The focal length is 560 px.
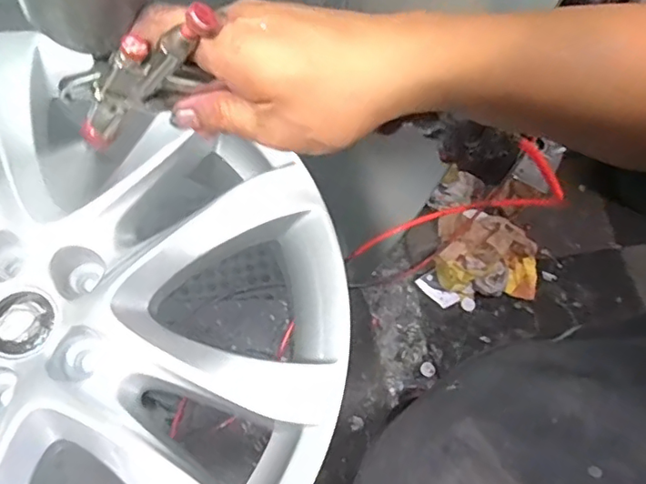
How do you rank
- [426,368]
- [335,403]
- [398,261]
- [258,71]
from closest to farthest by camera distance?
[258,71], [335,403], [426,368], [398,261]

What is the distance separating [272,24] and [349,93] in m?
0.048

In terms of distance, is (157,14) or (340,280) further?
(340,280)

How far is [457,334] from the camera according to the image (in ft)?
4.950

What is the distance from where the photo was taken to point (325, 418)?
0.410 m

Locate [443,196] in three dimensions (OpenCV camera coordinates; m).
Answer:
(0.351, -0.131, 1.620)

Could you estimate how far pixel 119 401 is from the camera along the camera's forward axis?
41.5 centimetres

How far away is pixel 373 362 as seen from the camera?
143.3 cm

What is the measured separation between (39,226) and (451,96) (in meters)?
0.342

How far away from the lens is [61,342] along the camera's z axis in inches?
16.93

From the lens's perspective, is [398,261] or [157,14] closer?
[157,14]

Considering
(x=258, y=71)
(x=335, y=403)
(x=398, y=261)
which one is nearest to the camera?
(x=258, y=71)

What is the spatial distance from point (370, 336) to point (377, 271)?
17.8 cm

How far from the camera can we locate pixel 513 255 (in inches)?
60.72

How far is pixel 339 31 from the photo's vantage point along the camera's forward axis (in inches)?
10.57

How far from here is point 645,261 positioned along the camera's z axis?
5.547 feet

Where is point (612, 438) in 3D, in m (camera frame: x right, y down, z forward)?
(0.138, 0.094, 0.265)

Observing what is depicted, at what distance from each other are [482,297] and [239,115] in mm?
1358

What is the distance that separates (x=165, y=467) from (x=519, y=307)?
4.354ft

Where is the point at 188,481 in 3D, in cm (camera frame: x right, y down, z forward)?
(-9.4, 16.8, 39.0)

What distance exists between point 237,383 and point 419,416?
0.136 meters

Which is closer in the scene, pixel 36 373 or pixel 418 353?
pixel 36 373

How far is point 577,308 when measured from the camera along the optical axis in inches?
61.31
